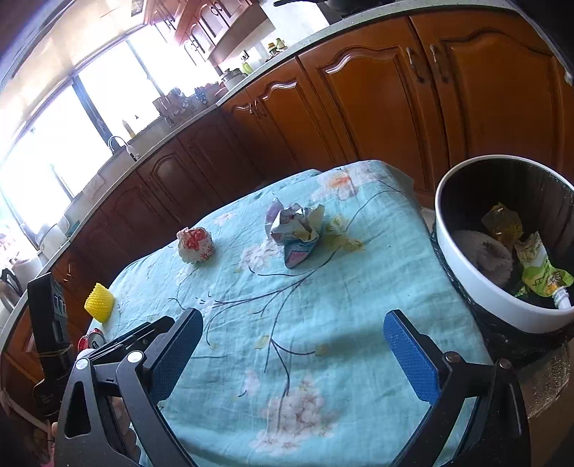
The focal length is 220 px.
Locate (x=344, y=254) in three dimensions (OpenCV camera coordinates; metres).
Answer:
(0.053, 0.008, 0.214)

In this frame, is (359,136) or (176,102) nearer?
(359,136)

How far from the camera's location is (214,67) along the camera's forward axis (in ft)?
5.48

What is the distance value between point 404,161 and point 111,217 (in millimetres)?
1805

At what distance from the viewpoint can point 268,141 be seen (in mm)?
1256

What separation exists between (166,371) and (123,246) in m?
1.75

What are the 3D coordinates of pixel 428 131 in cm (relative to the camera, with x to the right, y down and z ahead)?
(42.9, -35.8, 52.4)

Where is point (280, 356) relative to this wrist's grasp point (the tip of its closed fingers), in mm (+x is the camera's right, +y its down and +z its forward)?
(-10, 55, 39)

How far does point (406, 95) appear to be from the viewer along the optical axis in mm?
485

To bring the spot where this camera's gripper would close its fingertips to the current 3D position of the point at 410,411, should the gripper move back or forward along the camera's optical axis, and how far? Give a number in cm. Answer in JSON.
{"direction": "back", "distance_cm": 3.7}

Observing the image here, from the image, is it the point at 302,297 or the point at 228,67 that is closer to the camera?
the point at 302,297

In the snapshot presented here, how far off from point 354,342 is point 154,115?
2394mm

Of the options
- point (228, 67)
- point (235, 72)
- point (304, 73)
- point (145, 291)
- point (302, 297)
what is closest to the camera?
point (302, 297)

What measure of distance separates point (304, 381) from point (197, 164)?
1.62 m

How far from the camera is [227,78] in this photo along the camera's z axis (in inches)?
52.06

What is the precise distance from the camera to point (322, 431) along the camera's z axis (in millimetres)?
108

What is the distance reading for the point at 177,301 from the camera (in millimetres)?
302

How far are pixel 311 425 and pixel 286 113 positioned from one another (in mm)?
1137

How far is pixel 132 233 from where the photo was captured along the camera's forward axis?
1.33 m

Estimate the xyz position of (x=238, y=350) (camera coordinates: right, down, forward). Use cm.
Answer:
(-5.1, 10.0, 19.2)

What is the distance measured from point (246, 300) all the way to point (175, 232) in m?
1.52

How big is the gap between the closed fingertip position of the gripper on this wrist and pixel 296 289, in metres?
0.08

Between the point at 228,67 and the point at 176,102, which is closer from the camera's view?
the point at 176,102

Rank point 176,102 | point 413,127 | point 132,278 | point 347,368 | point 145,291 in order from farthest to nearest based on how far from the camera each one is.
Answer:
1. point 176,102
2. point 413,127
3. point 132,278
4. point 145,291
5. point 347,368

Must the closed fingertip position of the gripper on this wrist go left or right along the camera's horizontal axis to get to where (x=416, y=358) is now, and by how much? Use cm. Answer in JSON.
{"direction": "right", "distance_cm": 5.0}

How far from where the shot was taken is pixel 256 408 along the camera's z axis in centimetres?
14.1

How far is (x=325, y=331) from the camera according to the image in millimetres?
166
